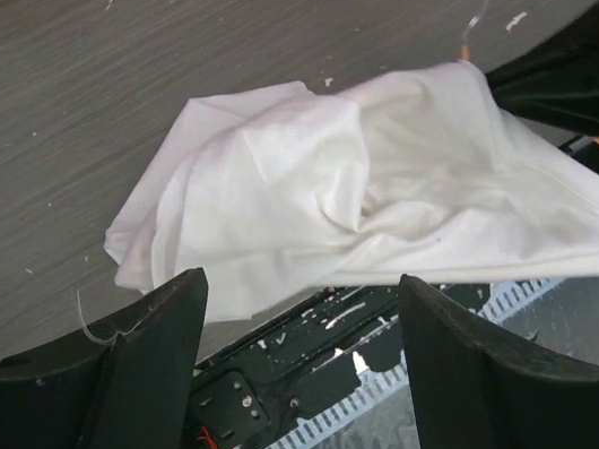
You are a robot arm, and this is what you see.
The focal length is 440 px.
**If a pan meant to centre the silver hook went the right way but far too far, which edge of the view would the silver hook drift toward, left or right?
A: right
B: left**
B

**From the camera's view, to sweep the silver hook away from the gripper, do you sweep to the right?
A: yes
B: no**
A

